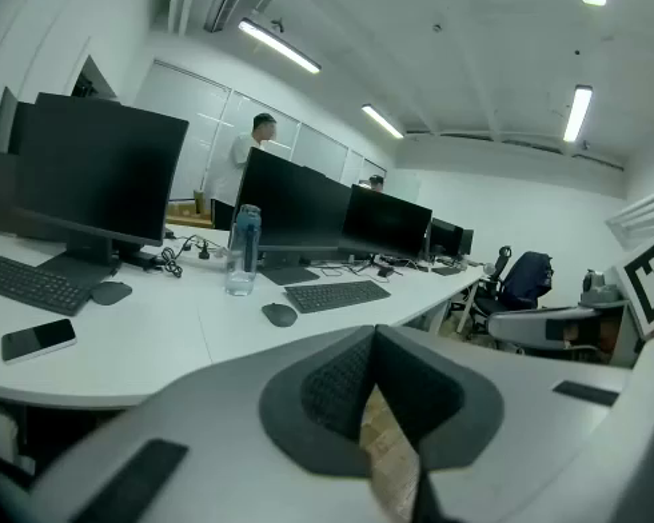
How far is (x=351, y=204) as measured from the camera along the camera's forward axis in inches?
39.83

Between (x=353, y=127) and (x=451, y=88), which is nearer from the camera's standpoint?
(x=451, y=88)

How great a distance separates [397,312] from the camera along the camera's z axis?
2.279 feet

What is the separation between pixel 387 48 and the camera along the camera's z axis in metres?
1.914

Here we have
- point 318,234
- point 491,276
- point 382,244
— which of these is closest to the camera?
point 318,234

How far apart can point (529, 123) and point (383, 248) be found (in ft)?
13.276

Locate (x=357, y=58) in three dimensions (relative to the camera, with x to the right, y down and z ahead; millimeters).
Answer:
(332, -3365, 2328)

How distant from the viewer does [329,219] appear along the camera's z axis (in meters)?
0.908

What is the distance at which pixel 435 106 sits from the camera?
283.0 cm

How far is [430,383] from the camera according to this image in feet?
0.221

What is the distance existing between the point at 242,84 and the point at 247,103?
0.945ft

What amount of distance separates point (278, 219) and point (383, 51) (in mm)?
3431

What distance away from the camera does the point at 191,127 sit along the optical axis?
2.134m

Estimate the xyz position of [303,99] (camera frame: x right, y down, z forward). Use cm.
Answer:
(-51.2, -267.9, 277.5)

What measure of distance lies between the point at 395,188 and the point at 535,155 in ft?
10.751

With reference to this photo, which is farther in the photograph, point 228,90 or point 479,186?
point 479,186

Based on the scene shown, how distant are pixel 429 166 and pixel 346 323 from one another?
468.6 cm

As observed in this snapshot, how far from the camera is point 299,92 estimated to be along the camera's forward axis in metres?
2.684

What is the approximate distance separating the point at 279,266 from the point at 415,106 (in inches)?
160.76

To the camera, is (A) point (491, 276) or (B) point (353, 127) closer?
(A) point (491, 276)

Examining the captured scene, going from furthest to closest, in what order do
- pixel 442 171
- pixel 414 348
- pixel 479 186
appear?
pixel 442 171 > pixel 479 186 > pixel 414 348

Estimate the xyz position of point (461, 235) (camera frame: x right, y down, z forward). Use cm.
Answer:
(153.4, -26.6, 198.0)

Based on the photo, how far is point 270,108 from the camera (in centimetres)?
258.3
